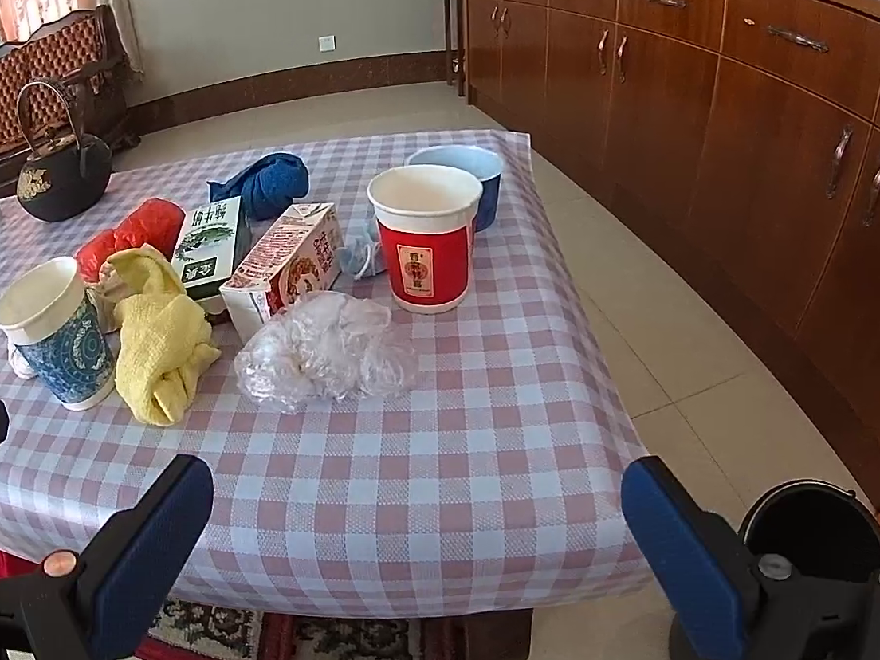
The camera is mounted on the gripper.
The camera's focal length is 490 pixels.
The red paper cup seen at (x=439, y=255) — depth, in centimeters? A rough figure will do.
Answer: 29cm
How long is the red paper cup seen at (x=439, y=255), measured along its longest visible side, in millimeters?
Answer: 98mm
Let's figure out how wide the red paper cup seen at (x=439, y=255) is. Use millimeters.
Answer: 54mm
